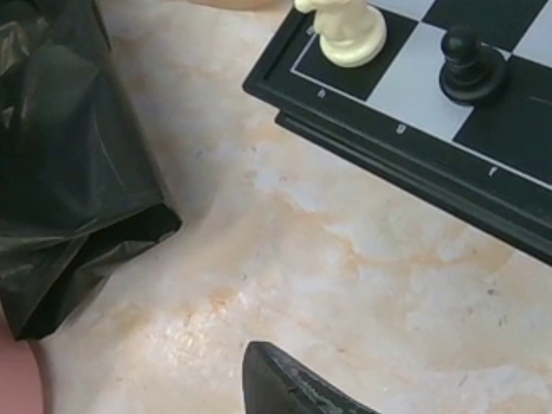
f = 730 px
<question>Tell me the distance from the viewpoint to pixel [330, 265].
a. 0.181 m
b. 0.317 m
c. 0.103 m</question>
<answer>b</answer>
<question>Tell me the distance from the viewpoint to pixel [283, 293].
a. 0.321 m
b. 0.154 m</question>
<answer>a</answer>
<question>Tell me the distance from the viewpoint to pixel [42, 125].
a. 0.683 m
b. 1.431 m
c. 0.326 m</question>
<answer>c</answer>
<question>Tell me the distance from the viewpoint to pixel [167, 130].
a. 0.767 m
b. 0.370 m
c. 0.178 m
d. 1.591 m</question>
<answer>b</answer>
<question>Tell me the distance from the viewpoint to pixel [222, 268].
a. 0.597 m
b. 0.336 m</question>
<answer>b</answer>
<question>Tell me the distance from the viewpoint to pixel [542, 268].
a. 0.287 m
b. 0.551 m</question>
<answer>a</answer>
